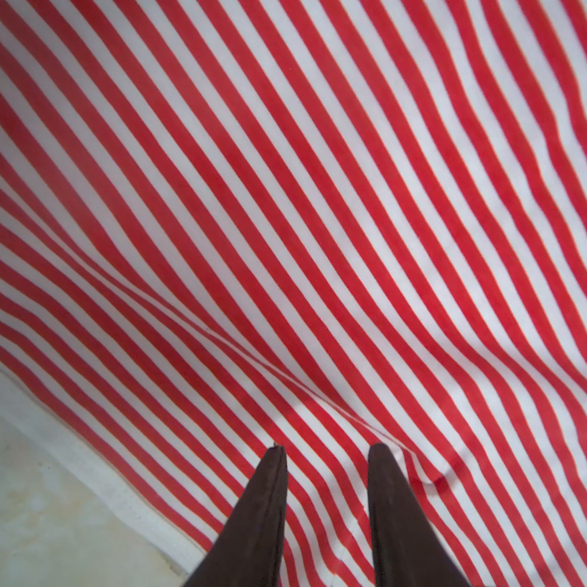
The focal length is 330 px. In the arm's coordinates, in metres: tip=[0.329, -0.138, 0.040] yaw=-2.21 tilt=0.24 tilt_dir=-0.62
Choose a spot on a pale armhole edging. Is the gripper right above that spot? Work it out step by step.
Pale armhole edging: pixel (17, 401)
Spot straight below the gripper: (319, 402)
Error right in the image ≈ -0.115 m
Error up in the image ≈ 0.000 m
Image right, in the arm's axes = (cos(yaw), sin(yaw)) = (cos(-2.21), sin(-2.21)) = (-0.597, -0.803)
Image up, in the arm's axes = (-sin(yaw), cos(yaw)) = (0.803, -0.597)
Move = error right × image right + error up × image up = -0.115 × (-0.597, -0.803) + 0.000 × (0.803, -0.597) = (0.069, 0.092) m
New position = tip + move = (0.329, -0.138) + (0.069, 0.092) = (0.398, -0.046) m
Length of the move = √(0.069² + 0.092²) = 0.115 m
Lined up (within 0.02 m)? 0.115 ≥ 0.02, so no
